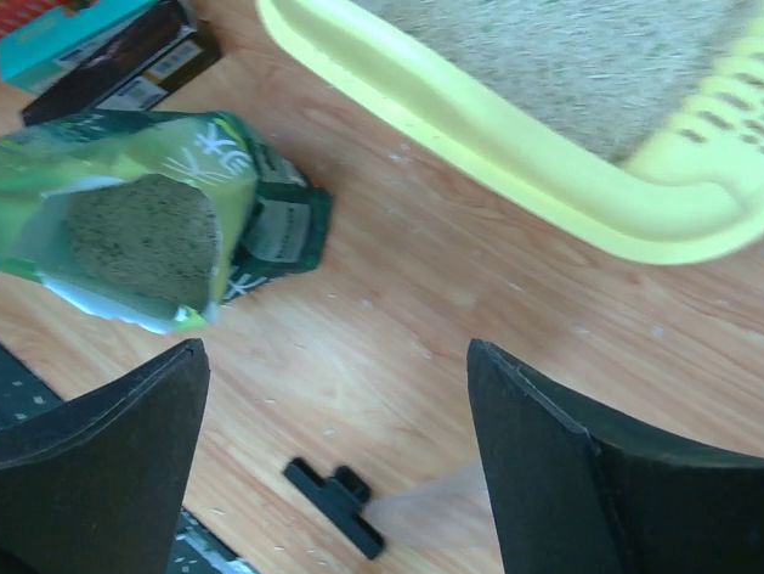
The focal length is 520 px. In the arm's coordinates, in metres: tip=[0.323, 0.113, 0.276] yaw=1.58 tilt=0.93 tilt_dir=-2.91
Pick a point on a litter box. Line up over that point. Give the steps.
Litter box: pixel (756, 142)
Where the gripper would land: (431, 319)
Offset right in the image ≈ 0.173 m
Offset up in the image ≈ 0.091 m
Image right, in the arm's axes = (cos(yaw), sin(yaw)) = (cos(1.58), sin(1.58)) = (-0.009, 1.000)
Image up, in the arm's axes = (-sin(yaw), cos(yaw)) = (-1.000, -0.009)
Move = offset right × image right + offset up × image up = 0.173 × (-0.009, 1.000) + 0.091 × (-1.000, -0.009) = (-0.093, 0.172) m
New position = tip + move = (0.323, 0.113) + (-0.093, 0.172) = (0.230, 0.285) m
Distance to move = √((-0.093)² + 0.172²) = 0.196 m
Lined up already (within 0.02 m)? 0.196 ≥ 0.02, so no
